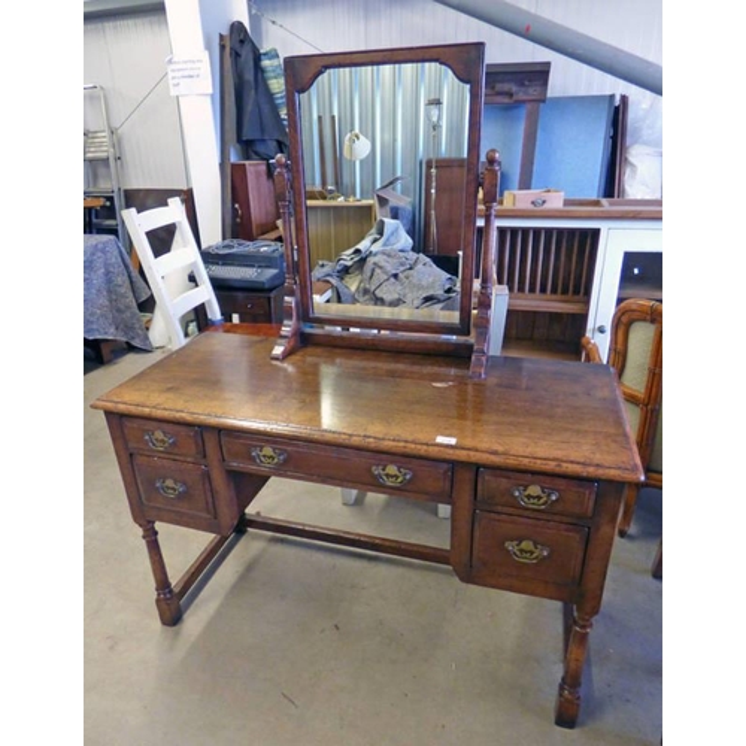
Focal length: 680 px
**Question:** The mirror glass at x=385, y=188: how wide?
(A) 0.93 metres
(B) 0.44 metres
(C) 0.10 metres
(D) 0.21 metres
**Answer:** B

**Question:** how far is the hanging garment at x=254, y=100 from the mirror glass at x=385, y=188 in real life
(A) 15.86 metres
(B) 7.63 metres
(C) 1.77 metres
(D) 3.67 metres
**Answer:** C

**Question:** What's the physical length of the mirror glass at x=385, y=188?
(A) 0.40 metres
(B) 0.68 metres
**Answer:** B

